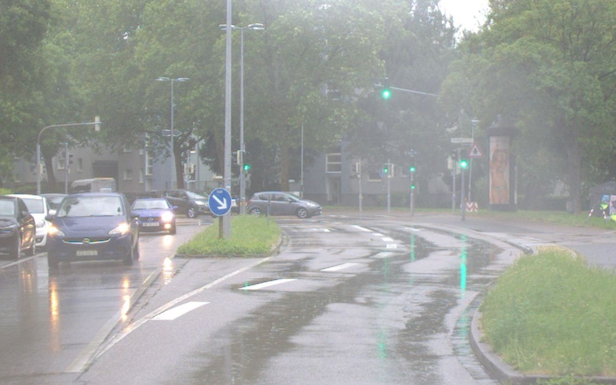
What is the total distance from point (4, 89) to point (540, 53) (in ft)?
74.4

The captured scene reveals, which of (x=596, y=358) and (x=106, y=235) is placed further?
(x=106, y=235)

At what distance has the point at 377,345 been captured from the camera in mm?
16953

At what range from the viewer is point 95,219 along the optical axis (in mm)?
34547

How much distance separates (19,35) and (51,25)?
1668 mm

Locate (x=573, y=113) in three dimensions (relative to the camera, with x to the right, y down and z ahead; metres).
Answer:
(10.63, -3.15, 69.24)

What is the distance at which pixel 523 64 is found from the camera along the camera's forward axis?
71.7 m

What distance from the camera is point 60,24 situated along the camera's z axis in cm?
5908

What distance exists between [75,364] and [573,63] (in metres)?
57.8

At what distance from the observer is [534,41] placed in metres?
71.4

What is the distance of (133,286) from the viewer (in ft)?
113

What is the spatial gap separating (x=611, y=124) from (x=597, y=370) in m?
62.6

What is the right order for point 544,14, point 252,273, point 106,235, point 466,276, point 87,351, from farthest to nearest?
point 466,276
point 544,14
point 106,235
point 252,273
point 87,351

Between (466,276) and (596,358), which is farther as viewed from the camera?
(466,276)

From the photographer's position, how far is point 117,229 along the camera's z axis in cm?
3414

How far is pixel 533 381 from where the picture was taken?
13.1 meters

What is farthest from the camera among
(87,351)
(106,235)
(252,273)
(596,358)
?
(106,235)

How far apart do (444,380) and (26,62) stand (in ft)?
157

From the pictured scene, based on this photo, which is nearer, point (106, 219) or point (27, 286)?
point (106, 219)

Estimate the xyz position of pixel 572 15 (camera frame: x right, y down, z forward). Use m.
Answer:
(11.28, -7.53, 73.89)

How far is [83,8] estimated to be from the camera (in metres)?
60.2

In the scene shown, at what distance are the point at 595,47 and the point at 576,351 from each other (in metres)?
59.5

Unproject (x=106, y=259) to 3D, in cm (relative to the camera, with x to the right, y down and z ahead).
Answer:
(-399, 131, 3407)
